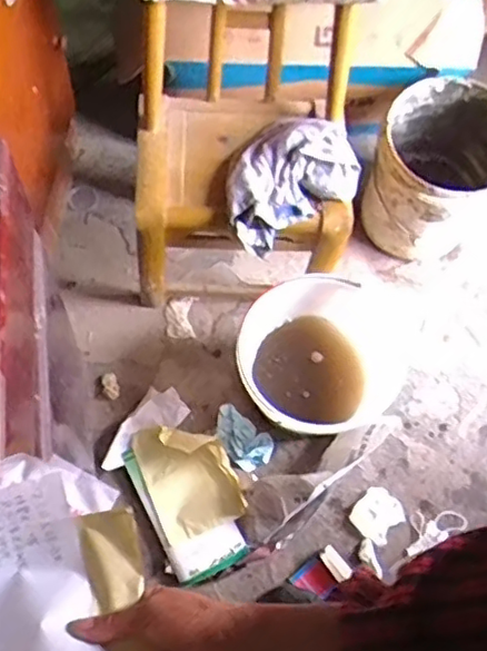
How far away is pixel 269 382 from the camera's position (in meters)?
1.26

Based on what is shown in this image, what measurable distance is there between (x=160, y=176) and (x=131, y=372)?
400mm

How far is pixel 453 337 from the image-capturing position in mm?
1378

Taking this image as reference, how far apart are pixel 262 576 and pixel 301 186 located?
0.68 m

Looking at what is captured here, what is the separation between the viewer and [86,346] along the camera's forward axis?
1.34m

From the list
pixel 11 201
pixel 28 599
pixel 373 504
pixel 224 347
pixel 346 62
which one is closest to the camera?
pixel 28 599

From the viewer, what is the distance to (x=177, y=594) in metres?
0.44

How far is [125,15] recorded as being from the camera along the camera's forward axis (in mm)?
1299

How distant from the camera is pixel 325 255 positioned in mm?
1213

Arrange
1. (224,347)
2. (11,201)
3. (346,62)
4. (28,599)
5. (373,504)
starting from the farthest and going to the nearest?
(224,347) → (373,504) → (346,62) → (11,201) → (28,599)

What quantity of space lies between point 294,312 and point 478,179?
0.48m

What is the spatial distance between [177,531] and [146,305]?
1.499ft

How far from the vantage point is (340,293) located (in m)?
1.21

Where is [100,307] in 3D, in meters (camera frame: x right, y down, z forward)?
(-0.294, -0.034, 1.358)

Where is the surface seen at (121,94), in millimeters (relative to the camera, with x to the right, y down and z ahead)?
(-307, -565, 1721)

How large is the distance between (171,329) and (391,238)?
0.47m

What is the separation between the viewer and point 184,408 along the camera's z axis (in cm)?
127.6

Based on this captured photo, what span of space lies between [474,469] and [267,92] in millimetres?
784

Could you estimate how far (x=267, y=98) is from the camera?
1214 mm

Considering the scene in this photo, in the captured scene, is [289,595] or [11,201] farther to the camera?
[289,595]

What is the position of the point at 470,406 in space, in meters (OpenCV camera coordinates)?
(0.441, 0.163, 1.326)

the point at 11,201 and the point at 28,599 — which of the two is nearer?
the point at 28,599

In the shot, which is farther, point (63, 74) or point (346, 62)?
point (63, 74)
